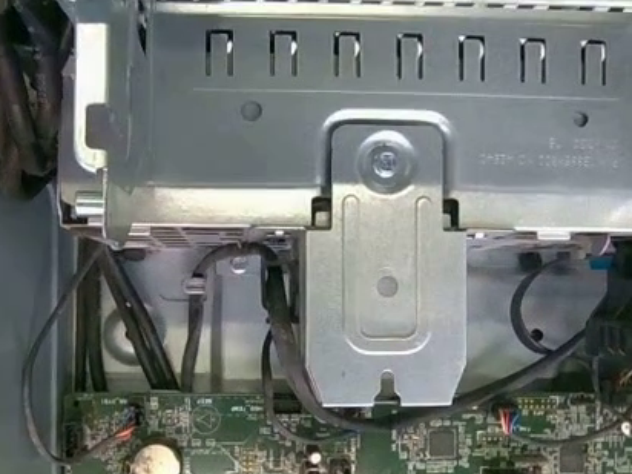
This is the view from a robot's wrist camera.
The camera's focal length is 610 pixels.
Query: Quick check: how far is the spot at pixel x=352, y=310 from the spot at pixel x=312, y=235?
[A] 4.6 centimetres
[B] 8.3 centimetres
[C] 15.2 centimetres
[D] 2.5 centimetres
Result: D
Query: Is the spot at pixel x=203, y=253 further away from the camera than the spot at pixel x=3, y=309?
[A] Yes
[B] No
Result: A
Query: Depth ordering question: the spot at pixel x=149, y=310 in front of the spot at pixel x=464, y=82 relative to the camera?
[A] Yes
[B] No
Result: B
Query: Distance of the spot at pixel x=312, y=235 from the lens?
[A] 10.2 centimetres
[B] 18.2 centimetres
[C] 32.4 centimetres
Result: B
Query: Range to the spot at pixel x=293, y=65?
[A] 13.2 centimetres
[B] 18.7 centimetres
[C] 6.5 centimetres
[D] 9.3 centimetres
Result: B
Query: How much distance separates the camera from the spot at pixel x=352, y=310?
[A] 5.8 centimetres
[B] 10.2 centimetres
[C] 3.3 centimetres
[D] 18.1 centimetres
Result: D
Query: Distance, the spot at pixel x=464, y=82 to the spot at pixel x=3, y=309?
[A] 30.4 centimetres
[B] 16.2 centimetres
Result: B
